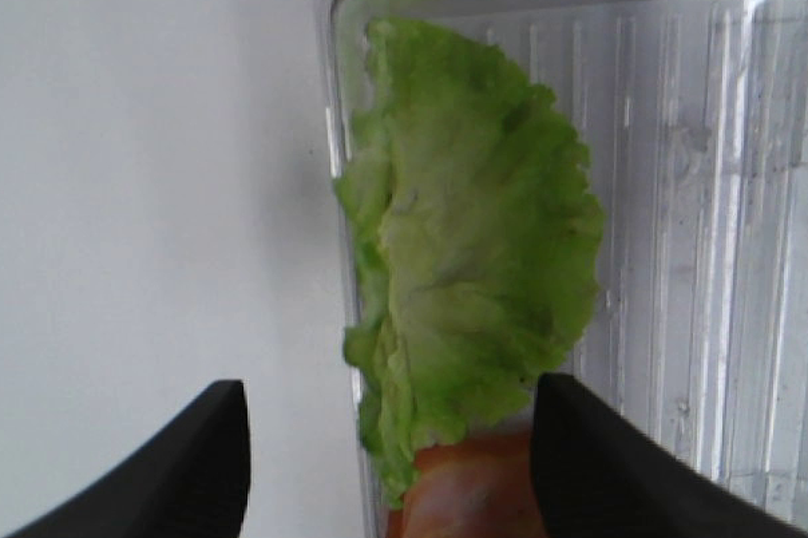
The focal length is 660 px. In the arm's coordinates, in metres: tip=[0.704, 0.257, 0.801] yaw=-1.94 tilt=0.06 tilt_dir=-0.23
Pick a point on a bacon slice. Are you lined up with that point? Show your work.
Bacon slice: pixel (471, 514)
Going straight down, the gripper lands at: (385, 301)
Offset right in the image ≈ 0.027 m
Offset up in the image ≈ -0.070 m
Image right, in the arm's axes = (cos(yaw), sin(yaw)) = (cos(-1.94), sin(-1.94)) = (-0.361, -0.933)
Image up, in the arm's axes = (-sin(yaw), cos(yaw)) = (0.933, -0.361)
Move = offset right * image right + offset up * image up = 0.027 * (-0.361, -0.933) + (-0.070) * (0.933, -0.361) = (-0.075, 0.000) m
New position = tip + move = (0.704, 0.257) + (-0.075, 0.000) = (0.629, 0.257) m
Distance to move = sqrt((-0.075)^2 + 0.000^2) = 0.075 m
Lined up (within 0.02 m)? 0.075 >= 0.02, so no
